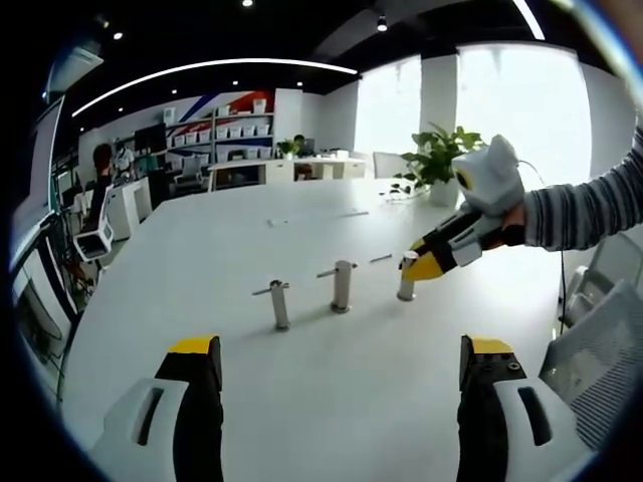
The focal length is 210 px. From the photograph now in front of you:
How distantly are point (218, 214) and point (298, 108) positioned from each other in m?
5.394

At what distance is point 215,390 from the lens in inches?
2.40

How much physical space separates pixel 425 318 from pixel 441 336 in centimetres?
3.6

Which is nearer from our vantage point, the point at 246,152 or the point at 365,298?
the point at 365,298

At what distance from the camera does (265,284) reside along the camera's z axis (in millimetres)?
301

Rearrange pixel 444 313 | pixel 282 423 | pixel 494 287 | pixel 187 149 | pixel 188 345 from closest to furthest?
pixel 188 345, pixel 282 423, pixel 444 313, pixel 494 287, pixel 187 149

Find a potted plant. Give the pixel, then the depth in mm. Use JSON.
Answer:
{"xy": [435, 162], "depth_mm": 737}

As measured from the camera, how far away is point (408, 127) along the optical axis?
2909 mm

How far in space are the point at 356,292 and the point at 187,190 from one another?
184.04 inches

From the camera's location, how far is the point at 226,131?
3.874 meters

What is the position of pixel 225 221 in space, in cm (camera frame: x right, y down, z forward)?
(-30.3, -6.6, 53.4)

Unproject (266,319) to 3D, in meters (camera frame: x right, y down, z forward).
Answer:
(-0.082, 0.090, 0.238)

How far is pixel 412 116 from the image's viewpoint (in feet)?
9.091

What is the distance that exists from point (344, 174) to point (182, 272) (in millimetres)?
3229

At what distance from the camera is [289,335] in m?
0.219

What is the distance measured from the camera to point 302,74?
3989 millimetres

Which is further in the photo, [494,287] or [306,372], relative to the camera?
[494,287]

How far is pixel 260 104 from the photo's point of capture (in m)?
4.088
